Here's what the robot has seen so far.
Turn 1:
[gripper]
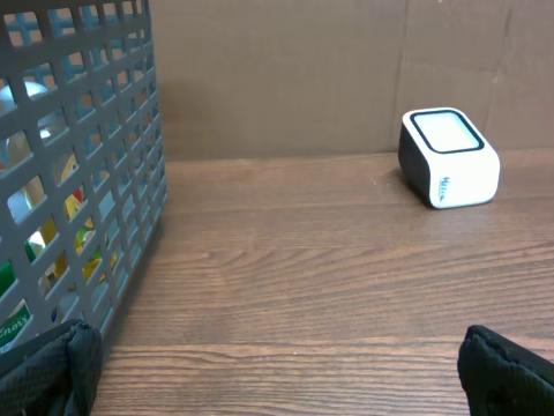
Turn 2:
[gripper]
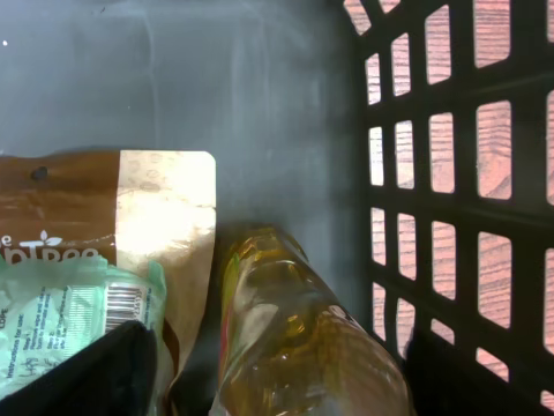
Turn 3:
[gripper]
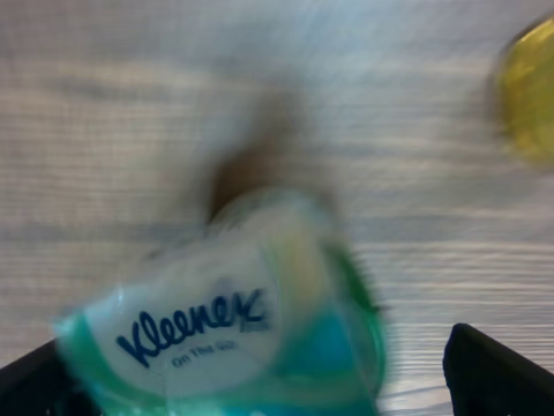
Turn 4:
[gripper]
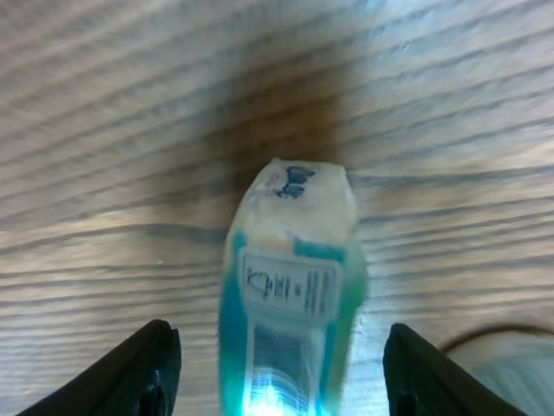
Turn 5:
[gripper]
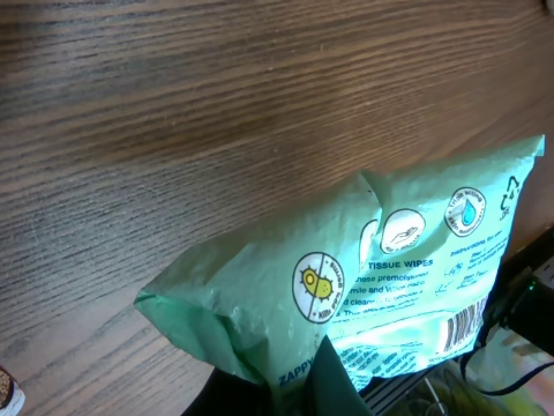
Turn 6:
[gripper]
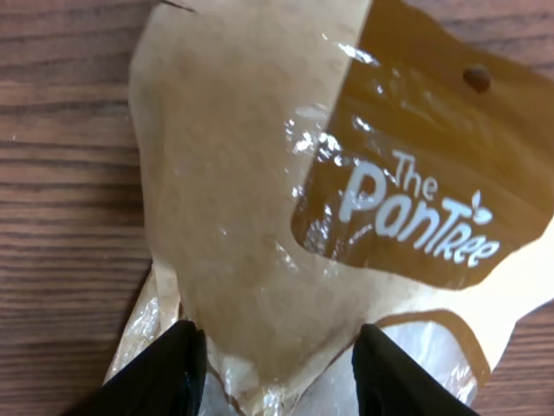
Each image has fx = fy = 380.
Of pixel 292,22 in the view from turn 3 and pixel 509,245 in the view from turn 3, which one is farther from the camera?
Of the two, pixel 509,245 in the view from turn 3 and pixel 292,22 in the view from turn 3, the farther is pixel 509,245 in the view from turn 3.

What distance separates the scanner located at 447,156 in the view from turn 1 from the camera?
The camera is separated from the scanner located at 447,156 in the view from turn 1 by 0.441 meters.

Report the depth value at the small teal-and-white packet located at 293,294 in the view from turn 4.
The range from the camera to the small teal-and-white packet located at 293,294 in the view from turn 4 is 0.077 meters.

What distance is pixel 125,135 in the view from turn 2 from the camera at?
In camera coordinates, pixel 125,135 in the view from turn 2 has a depth of 0.179 meters.

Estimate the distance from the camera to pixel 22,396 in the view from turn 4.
The depth at pixel 22,396 in the view from turn 4 is 0.160 meters.

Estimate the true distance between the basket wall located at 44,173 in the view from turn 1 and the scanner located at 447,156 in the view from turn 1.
The Euclidean distance from the basket wall located at 44,173 in the view from turn 1 to the scanner located at 447,156 in the view from turn 1 measures 0.410 meters.

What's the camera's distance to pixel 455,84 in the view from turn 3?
The estimated depth of pixel 455,84 in the view from turn 3 from the camera is 0.162 meters.

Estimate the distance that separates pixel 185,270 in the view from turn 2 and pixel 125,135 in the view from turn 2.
The distance separating pixel 185,270 in the view from turn 2 and pixel 125,135 in the view from turn 2 is roughly 0.071 meters.

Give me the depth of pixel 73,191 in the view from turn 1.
The distance from the camera to pixel 73,191 in the view from turn 1 comes out to 0.209 meters.

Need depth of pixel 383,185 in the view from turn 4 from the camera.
Along the camera's viewing axis, pixel 383,185 in the view from turn 4 is 0.114 meters out.

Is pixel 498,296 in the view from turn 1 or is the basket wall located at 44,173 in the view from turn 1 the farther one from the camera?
Of pixel 498,296 in the view from turn 1 and the basket wall located at 44,173 in the view from turn 1, the more distant from the viewpoint is pixel 498,296 in the view from turn 1.

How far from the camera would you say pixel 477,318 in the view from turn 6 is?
The range from the camera to pixel 477,318 in the view from turn 6 is 0.120 meters.

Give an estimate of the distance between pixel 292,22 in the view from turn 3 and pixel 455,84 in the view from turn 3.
distance from pixel 292,22 in the view from turn 3 to pixel 455,84 in the view from turn 3 is roughly 0.075 meters

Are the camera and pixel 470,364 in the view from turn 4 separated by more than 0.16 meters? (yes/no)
No

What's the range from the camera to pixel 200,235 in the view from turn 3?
As far as I can tell, pixel 200,235 in the view from turn 3 is 0.180 meters from the camera.

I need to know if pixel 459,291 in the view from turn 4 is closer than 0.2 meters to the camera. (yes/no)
Yes

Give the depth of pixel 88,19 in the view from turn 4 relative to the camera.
The distance between the lens and pixel 88,19 in the view from turn 4 is 0.103 meters.

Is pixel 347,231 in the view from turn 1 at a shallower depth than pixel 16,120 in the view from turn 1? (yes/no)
No

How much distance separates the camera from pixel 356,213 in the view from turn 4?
The camera sees pixel 356,213 in the view from turn 4 at a depth of 0.118 meters.

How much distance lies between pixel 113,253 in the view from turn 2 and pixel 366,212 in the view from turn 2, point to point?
From pixel 113,253 in the view from turn 2 to pixel 366,212 in the view from turn 2 it is 0.117 meters.

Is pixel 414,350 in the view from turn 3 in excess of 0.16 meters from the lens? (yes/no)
Yes

